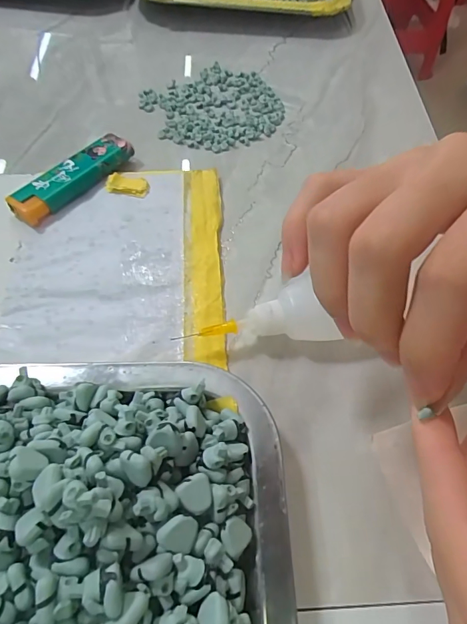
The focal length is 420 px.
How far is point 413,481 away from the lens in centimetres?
18.0

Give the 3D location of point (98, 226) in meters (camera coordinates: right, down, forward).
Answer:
(-0.075, -0.048, 0.239)

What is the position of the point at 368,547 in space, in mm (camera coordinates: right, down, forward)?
(54, 94, 167)

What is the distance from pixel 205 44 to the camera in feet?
1.17

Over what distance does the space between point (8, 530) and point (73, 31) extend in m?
0.38

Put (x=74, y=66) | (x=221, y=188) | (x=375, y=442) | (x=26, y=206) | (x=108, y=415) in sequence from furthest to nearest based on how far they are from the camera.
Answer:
(x=74, y=66) → (x=221, y=188) → (x=26, y=206) → (x=375, y=442) → (x=108, y=415)

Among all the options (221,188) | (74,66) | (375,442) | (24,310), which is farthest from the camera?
(74,66)

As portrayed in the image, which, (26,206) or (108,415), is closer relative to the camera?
(108,415)

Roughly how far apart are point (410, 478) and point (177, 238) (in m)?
0.17

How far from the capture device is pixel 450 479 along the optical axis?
117 mm

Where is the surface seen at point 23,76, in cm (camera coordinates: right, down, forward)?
(-15.4, -17.3, 31.8)

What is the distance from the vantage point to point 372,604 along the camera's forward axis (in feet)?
0.51

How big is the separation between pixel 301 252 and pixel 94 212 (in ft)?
0.47

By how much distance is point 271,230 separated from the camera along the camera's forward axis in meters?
0.25

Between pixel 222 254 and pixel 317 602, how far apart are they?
0.17 metres

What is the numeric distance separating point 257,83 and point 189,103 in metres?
0.06

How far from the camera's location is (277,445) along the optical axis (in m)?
0.17

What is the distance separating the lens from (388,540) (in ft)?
0.55

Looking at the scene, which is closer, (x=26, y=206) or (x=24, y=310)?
(x=24, y=310)

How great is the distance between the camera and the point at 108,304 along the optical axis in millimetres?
216

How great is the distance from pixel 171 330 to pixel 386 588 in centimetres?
14.1

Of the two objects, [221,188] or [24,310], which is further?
[221,188]

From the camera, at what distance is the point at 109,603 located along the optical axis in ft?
0.37
